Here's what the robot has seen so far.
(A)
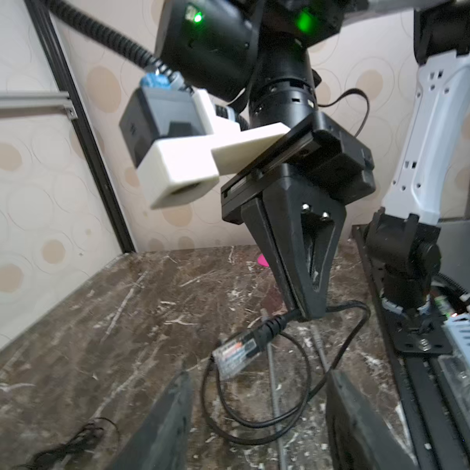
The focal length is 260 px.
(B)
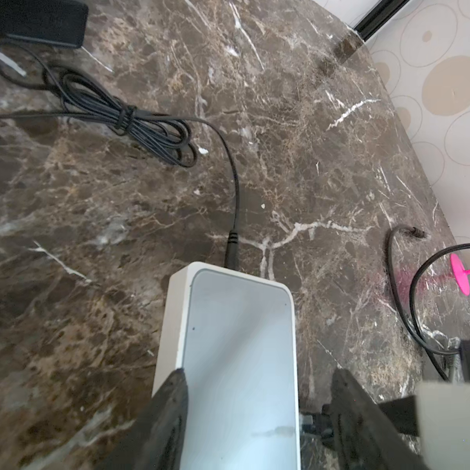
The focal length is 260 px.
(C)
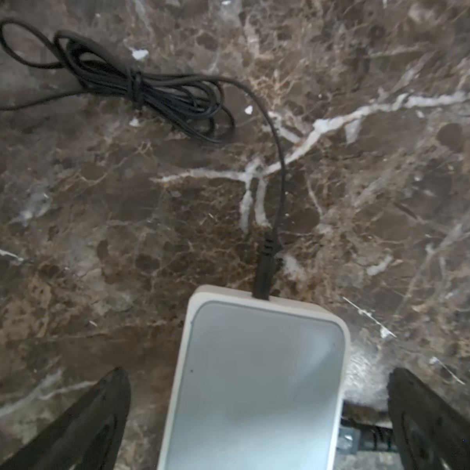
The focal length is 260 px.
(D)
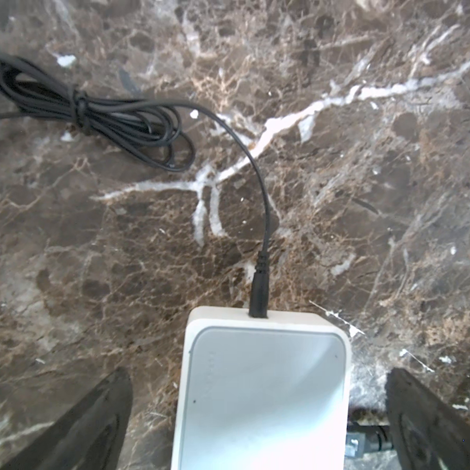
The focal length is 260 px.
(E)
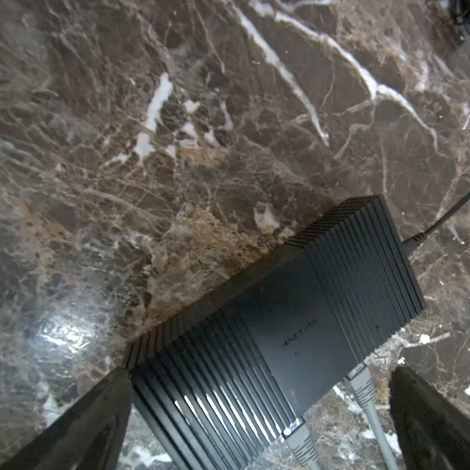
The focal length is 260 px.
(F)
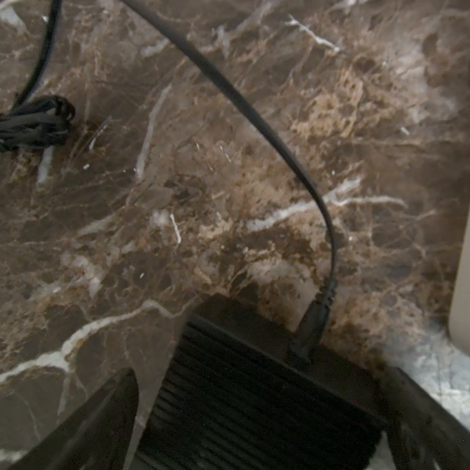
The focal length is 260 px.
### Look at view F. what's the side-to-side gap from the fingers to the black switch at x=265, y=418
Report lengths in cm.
0.3 cm to the right, approximately.

